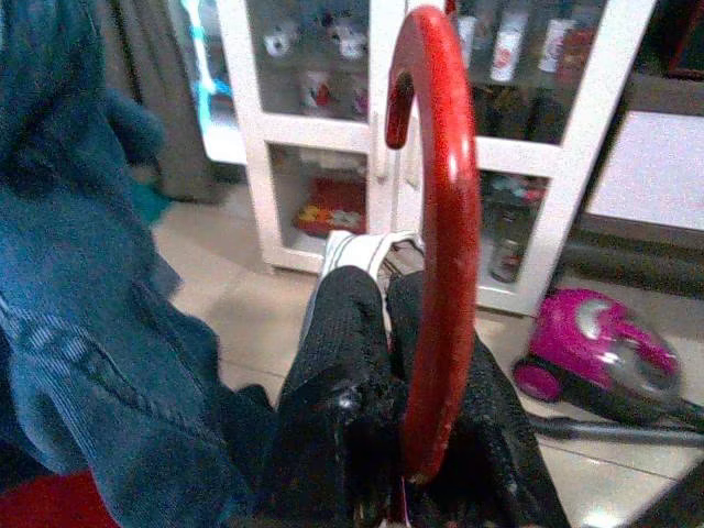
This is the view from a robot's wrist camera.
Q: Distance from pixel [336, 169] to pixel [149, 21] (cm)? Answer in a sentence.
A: The Euclidean distance from pixel [149, 21] to pixel [336, 169] measures 62.9 centimeters.
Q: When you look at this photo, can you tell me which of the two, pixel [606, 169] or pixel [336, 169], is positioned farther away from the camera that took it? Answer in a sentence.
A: Of pixel [606, 169] and pixel [336, 169], the one farther from the camera is pixel [336, 169].
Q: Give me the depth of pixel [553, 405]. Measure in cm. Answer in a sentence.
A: The picture puts pixel [553, 405] at a depth of 90.4 centimeters.
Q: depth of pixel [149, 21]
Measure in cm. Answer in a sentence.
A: From the lens, pixel [149, 21] is about 111.6 centimeters away.
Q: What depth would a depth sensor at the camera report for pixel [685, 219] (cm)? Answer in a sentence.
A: Pixel [685, 219] lies at roughly 81.8 centimeters from the camera.
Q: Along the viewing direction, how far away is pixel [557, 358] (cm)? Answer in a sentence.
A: In camera coordinates, pixel [557, 358] has a depth of 84.9 centimeters.
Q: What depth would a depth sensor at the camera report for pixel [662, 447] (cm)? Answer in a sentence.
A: Pixel [662, 447] appears at a camera distance of 84.3 centimeters.
